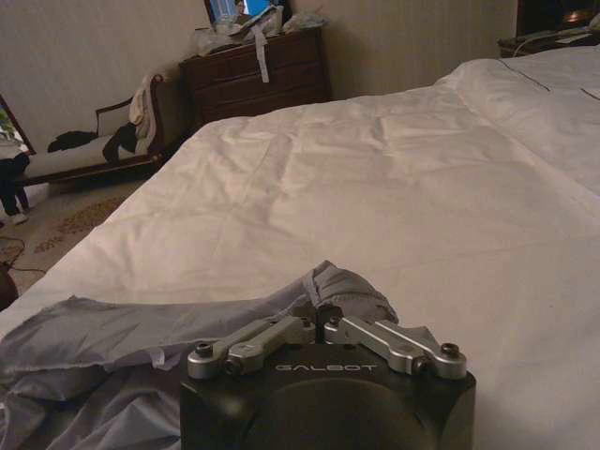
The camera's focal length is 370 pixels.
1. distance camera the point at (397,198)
approximately 714 mm
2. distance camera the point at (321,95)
approximately 3008 mm
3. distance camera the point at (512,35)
approximately 3106 mm
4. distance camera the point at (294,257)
approximately 633 mm
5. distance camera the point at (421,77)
approximately 3350 mm
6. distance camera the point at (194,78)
approximately 3033 mm
